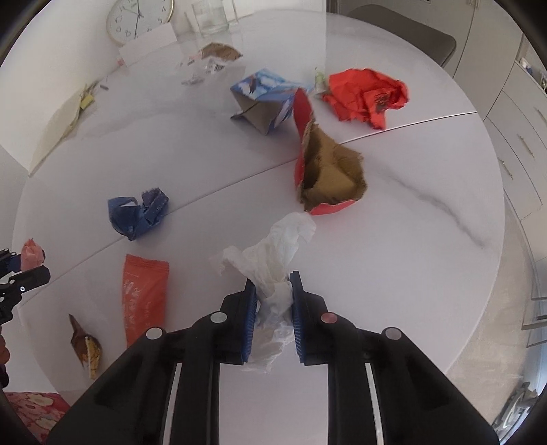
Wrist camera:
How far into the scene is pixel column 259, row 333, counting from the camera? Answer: 107 mm from the camera.
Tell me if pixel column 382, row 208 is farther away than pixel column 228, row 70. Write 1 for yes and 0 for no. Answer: 0
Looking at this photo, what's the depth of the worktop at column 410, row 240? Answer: Estimated at 140 mm.
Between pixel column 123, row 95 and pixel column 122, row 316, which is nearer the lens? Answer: Pixel column 122, row 316 is closer.
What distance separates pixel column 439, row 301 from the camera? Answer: The camera is 118 mm from pixel column 439, row 301.
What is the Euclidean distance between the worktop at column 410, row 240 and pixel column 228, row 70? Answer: About 336 mm, straight-line.
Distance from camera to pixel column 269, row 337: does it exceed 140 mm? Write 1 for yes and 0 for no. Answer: 0
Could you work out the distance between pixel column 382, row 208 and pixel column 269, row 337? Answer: Around 126 mm, point to point.
